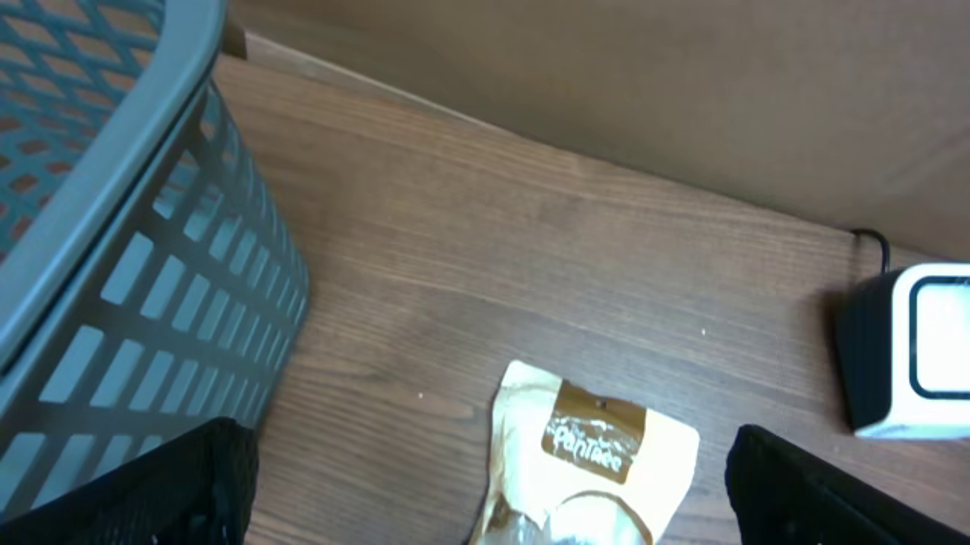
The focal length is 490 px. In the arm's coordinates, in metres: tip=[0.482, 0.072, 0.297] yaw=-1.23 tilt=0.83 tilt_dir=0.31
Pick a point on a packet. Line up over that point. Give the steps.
Packet: pixel (594, 456)
Going straight down, the gripper lands at: (471, 463)
Offset right in the picture ~ 0.091 m
Offset up in the picture ~ 0.005 m
Picture right, in the arm's axes = (cos(yaw), sin(yaw)) = (cos(-1.23), sin(-1.23)) = (0.334, -0.942)
Picture up, in the arm's axes = (-sin(yaw), cos(yaw)) = (0.942, 0.334)
Move = offset right * picture right + offset up * picture up = 0.091 * (0.334, -0.942) + 0.005 * (0.942, 0.334) = (0.035, -0.084) m
Target = tip + move = (0.482, 0.072) + (0.035, -0.084) = (0.517, -0.012) m
Distance to move = sqrt(0.035**2 + (-0.084)**2) = 0.091 m
Already lined up (within 0.02 m)? 0.091 >= 0.02, so no
